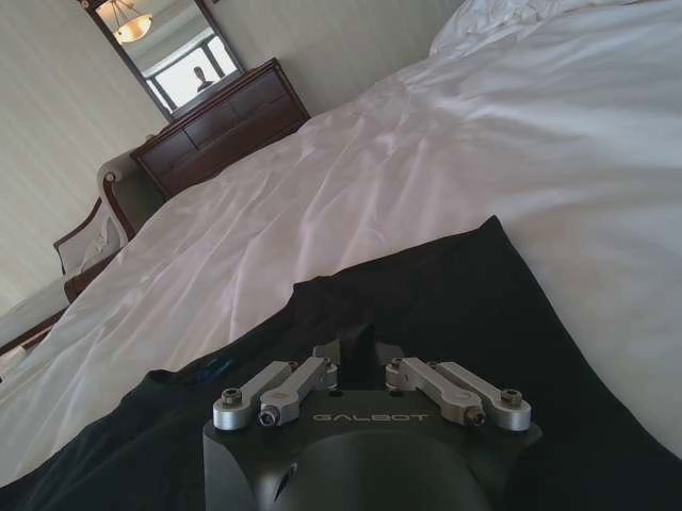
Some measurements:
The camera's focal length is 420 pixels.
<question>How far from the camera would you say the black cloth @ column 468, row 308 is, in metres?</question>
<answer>0.255 m</answer>
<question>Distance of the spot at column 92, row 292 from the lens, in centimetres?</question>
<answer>83.3 cm</answer>
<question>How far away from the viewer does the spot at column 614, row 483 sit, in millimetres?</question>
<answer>143 mm</answer>
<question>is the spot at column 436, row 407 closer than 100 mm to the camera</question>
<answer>Nope</answer>
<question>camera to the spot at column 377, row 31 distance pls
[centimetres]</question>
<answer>300.1 cm</answer>
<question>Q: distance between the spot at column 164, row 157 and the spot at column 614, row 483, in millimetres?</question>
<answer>2987 mm</answer>
